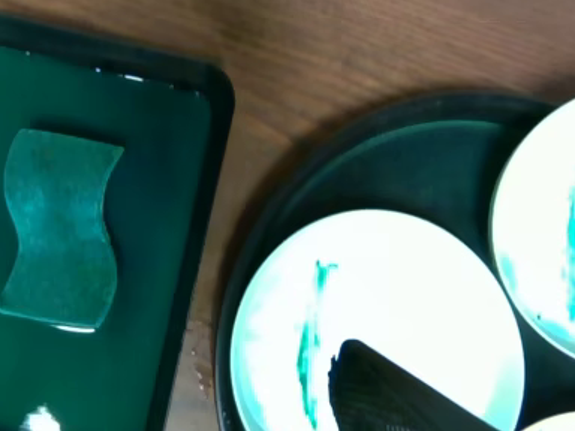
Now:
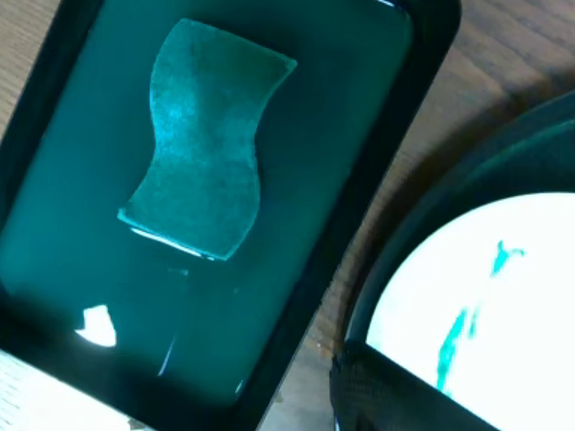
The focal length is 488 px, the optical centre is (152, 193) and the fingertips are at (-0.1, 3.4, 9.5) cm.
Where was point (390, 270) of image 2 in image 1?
[235, 304]
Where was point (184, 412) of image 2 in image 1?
out of view
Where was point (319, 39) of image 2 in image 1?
[139, 126]
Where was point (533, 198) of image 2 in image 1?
[331, 219]
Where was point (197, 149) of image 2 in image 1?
[53, 235]
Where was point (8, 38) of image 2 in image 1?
out of view
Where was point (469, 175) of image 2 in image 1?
[280, 212]
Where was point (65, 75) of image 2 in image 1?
out of view
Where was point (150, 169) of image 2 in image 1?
[16, 262]
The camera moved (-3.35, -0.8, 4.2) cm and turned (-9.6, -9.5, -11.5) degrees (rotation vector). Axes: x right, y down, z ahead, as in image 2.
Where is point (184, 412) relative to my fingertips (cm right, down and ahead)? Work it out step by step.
In image 1: out of view, so can't triangulate
Estimated depth: about 28.2 cm
Right of the camera: about 1.9 cm
Down from the camera: about 12.8 cm
From the fingertips = (right, down, depth) - fingertips = (1.9, 12.8, 28.2) - (-0.1, 3.4, 9.5) = (2.0, 9.4, 18.7) cm
Between the fingers? no
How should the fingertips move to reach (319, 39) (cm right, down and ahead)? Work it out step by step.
In image 1: (139, 126)
Lens distortion: small
Without the rotation = (139, 126) rotated by (9.6, 9.5, 11.5) degrees = (244, 46)
Shift in x = 244 - 319 = -75 px
Pixels from centre = 244 - 152 = 92 px
Depth = (focal length * move right - pixels from centre * move ahead) / shift = (488 * (-3.35) - 92 * 4.2) / (-75) = (-1634.8 - 386.4) / (-75) = -2021.2 / (-75) = 26.9 cm
Right of the camera = (x - centre x) * depth / focal length = (319 - 152) * 26.9 / 488 = 9.2 cm
Down from the camera = (y - centre y) * depth / focal length = (39 - 193) * 26.9 / 488 = -8.5 cm
From the fingertips = (right, down, depth) - fingertips = (9.2, -8.5, 26.9) - (-0.1, 3.4, 9.5) = (9.3, -11.9, 17.4) cm
Between the fingers? no
